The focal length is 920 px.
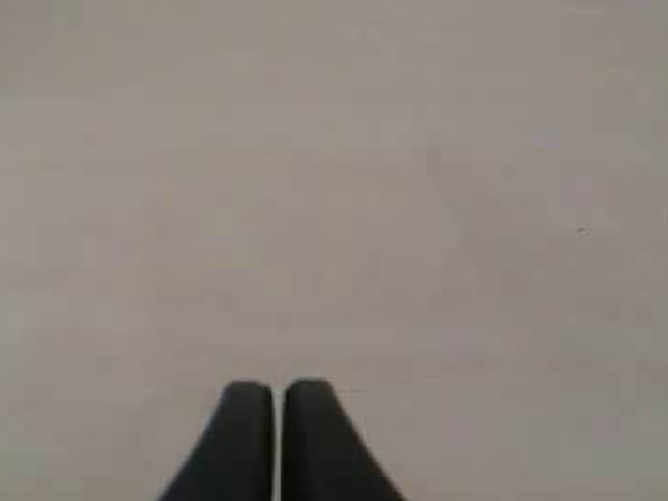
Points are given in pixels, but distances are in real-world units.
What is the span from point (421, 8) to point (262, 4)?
0.109 metres

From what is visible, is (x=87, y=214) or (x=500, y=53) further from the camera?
(x=500, y=53)

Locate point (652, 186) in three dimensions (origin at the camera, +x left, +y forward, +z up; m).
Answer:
(-0.157, 0.465, 0.032)

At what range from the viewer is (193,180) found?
43.6 centimetres

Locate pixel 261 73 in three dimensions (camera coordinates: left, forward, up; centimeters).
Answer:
(4.2, 53.0, 10.3)

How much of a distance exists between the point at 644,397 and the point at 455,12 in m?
0.353

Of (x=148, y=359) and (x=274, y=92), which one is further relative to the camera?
(x=274, y=92)

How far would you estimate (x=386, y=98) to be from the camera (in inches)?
20.45

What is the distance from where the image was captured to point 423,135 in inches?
19.22

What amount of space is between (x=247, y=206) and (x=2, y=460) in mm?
167

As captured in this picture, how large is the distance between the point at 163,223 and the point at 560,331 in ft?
0.570

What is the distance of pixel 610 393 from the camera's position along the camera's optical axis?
0.347 metres

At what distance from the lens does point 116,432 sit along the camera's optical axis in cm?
31.1

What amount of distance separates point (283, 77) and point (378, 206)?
0.441 feet

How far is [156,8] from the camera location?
592 mm

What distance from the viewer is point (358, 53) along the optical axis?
0.563 meters

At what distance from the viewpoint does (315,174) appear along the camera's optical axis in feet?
1.474

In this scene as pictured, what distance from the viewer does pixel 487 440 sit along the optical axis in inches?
12.75

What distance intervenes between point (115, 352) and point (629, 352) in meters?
0.196

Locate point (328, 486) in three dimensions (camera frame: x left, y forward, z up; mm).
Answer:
(1, 91, -23)
